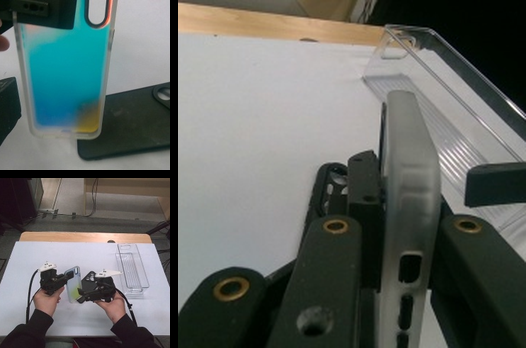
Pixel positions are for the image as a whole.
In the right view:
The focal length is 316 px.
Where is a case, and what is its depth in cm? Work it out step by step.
Location: (410, 218)
Endpoints: (386, 218), (438, 221)
Size in the image = sqrt((438 - 386)**2 + (221 - 218)**2) = 52 px
Real size ~ 1.3 cm
Depth = focal length * real size / size in the image = 316 * 1.3 / 52 = 7.9 cm
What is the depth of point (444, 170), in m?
0.354
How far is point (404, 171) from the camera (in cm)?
7.5
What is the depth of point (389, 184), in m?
0.078
